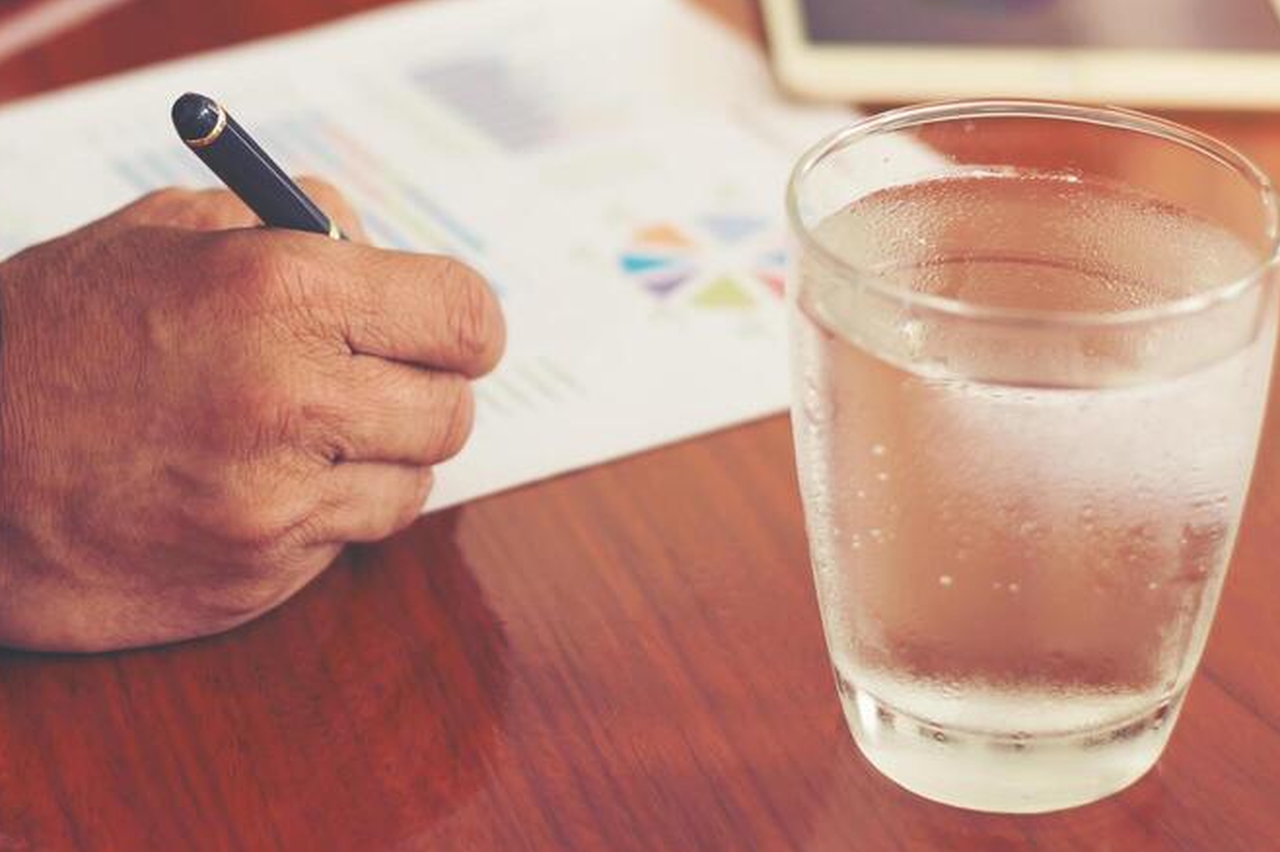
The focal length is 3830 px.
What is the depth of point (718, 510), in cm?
71.3
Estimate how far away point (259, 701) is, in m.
0.67
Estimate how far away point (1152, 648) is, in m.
0.64
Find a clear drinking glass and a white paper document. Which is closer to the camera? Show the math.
Clear drinking glass: pixel (1022, 428), depth ≈ 61.4 cm
White paper document: pixel (460, 170), depth ≈ 80.5 cm
Depths: 61.4 < 80.5
Closer: clear drinking glass
